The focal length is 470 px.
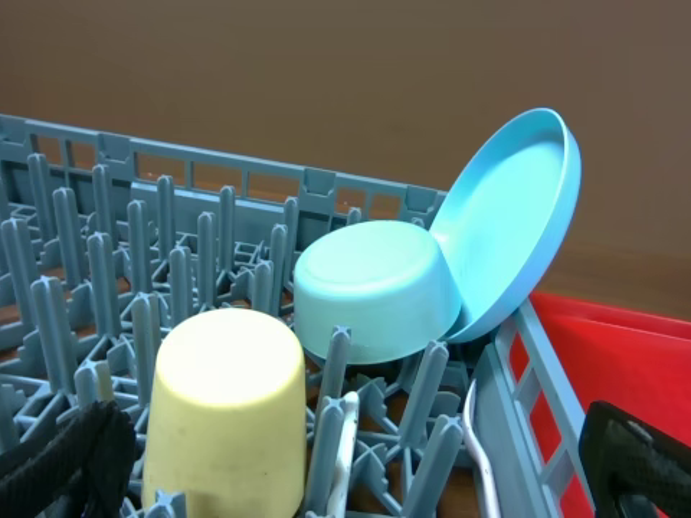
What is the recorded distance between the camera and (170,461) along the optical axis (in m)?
0.173

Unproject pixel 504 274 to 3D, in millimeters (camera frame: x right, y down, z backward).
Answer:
(106, 10, -307)

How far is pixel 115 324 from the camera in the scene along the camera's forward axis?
0.323m

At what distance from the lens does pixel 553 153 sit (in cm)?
31.6

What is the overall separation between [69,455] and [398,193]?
37.2 cm

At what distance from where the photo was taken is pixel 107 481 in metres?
0.087

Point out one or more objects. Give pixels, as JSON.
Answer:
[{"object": "white utensil", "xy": [346, 433]}]

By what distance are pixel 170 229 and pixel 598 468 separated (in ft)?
1.283

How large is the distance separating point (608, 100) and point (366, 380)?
1.488ft

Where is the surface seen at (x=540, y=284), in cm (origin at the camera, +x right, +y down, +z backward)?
(21.8, 2.8, -51.4)

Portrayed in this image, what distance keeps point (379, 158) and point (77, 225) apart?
0.340 m

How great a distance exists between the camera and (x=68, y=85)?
54.4 centimetres

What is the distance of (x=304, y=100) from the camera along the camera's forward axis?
54.3 centimetres

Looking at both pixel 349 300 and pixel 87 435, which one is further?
pixel 349 300

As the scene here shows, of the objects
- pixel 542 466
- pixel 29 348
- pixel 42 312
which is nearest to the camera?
pixel 542 466

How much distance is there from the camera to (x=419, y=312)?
0.905 ft

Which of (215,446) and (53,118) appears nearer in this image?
(215,446)

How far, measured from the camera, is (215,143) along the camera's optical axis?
57.4 cm
